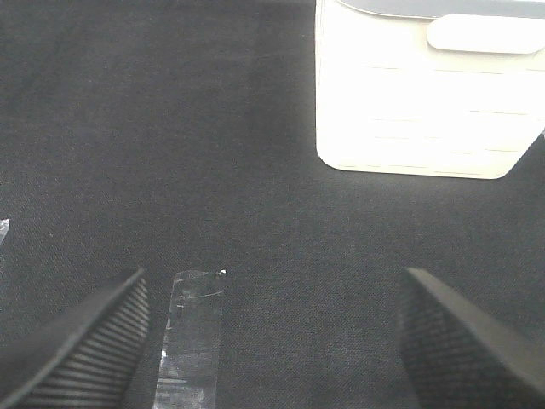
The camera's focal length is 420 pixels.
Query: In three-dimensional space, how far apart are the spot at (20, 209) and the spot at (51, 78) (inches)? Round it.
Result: 8 inches
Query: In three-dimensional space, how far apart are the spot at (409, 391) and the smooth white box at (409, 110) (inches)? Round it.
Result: 9 inches
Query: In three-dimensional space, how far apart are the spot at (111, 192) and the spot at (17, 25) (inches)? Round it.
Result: 15 inches
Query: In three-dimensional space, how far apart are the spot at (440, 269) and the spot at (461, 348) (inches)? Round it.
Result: 13 inches
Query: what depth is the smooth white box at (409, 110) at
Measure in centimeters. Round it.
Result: 39 centimeters
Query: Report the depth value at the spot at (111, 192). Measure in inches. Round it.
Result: 17 inches
